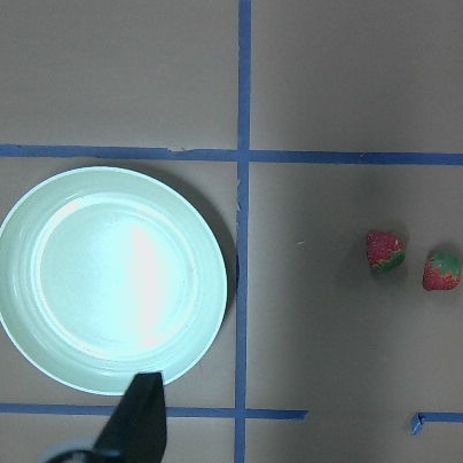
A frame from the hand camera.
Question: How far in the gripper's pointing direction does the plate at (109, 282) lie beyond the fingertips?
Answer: 30.2 cm

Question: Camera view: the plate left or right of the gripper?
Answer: Left

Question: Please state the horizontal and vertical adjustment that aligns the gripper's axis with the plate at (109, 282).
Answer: 17.2 cm left, 4.7 cm down

